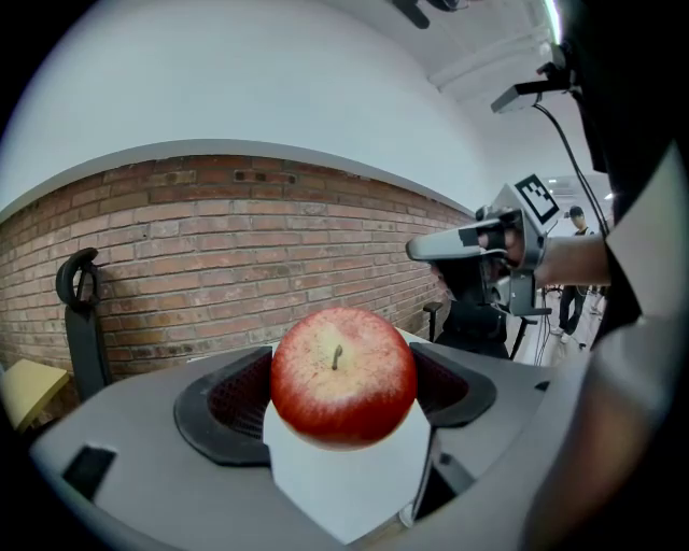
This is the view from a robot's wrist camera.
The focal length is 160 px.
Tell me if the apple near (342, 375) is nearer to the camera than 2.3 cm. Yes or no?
no
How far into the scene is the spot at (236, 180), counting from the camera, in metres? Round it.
0.44 m.
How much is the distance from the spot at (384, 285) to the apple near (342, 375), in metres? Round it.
The distance is about 0.82 m.
